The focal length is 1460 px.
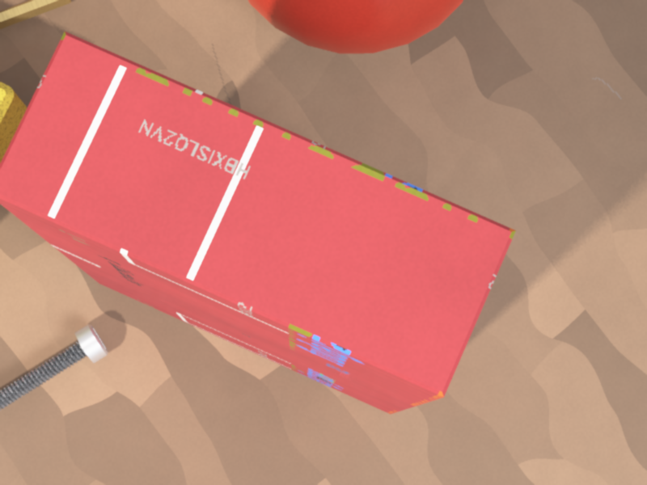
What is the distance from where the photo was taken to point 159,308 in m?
0.453

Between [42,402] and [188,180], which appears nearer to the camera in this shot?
[188,180]

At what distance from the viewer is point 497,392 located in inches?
18.41

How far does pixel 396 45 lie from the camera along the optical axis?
0.447m

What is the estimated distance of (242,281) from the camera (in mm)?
296

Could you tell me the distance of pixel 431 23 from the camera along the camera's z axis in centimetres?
44.0

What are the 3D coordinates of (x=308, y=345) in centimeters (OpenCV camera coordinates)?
(-0.3, 2.3, 32.1)

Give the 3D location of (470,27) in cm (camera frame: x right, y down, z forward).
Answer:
(4.9, -7.1, 48.4)

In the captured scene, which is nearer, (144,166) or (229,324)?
(144,166)

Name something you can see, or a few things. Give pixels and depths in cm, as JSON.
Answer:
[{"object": "box", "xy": [250, 229], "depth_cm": 29.8}]

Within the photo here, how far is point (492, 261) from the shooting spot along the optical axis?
0.977 ft

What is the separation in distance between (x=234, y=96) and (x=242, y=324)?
145 millimetres

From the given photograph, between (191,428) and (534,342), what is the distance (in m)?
0.113

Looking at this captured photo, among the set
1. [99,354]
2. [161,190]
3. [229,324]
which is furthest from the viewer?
[99,354]

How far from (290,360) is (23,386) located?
0.097 meters

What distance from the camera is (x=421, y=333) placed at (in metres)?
0.296

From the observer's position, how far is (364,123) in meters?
0.479

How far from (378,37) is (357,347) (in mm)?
163
